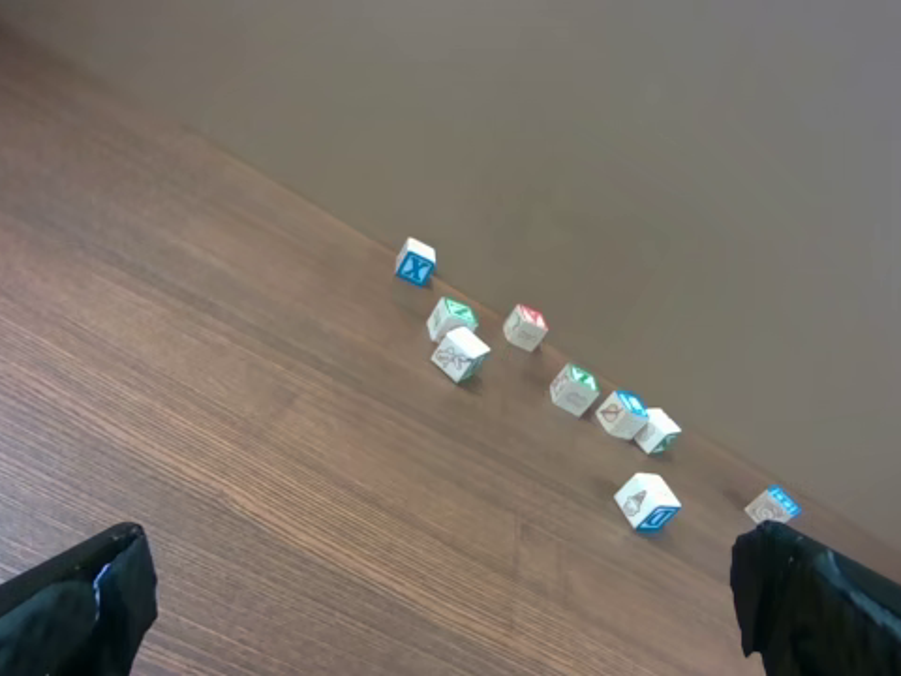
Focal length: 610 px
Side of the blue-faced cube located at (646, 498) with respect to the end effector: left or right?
Right.
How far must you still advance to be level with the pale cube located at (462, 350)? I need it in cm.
About 35.1 cm.
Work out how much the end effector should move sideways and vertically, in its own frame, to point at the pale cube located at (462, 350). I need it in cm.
0.6 cm right, 14.4 cm down.
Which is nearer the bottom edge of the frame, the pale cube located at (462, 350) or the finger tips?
The finger tips.
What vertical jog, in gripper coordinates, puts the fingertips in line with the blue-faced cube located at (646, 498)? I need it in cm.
22.9 cm down.
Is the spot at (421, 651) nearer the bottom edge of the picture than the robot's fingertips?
Yes.
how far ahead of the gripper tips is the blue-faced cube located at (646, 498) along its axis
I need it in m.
About 0.280 m.
